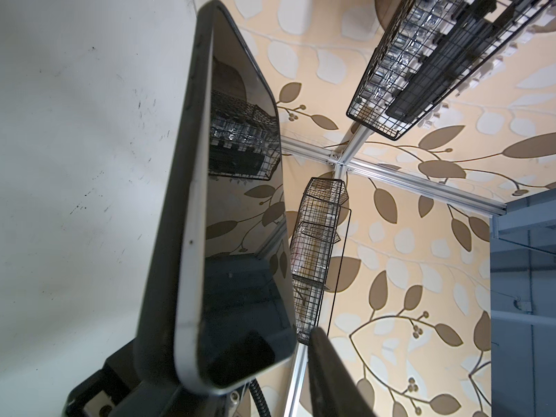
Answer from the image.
1. How far is the phone from where the fingertips are in cm?
2.9
